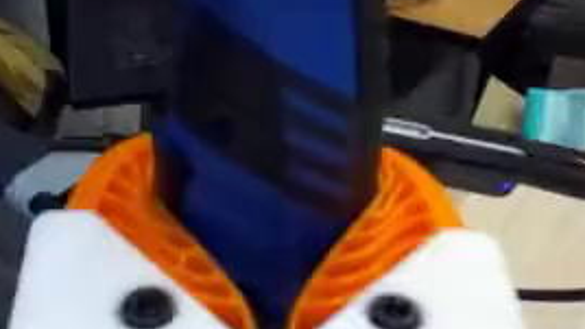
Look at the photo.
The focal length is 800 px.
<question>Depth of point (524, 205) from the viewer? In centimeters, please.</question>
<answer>Along the camera's viewing axis, point (524, 205) is 75.4 centimeters out.</answer>
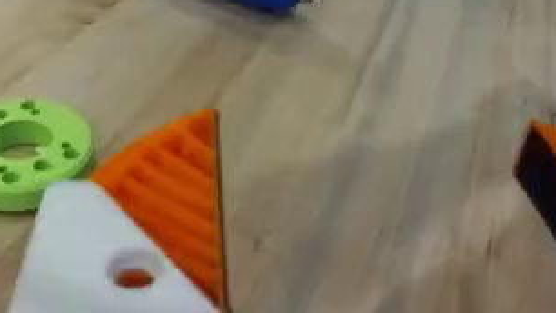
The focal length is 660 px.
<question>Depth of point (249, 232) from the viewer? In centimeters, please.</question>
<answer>Along the camera's viewing axis, point (249, 232) is 38.9 centimeters out.</answer>
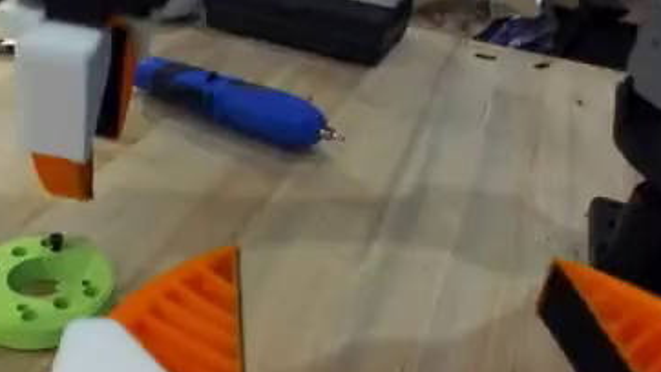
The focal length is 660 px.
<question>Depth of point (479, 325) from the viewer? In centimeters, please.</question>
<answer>Along the camera's viewing axis, point (479, 325) is 44.5 centimeters out.</answer>
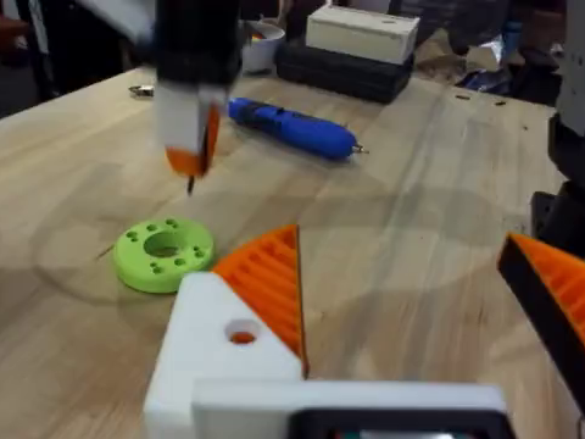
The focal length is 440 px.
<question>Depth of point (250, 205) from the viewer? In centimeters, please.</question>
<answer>Along the camera's viewing axis, point (250, 205) is 50.0 centimeters out.</answer>
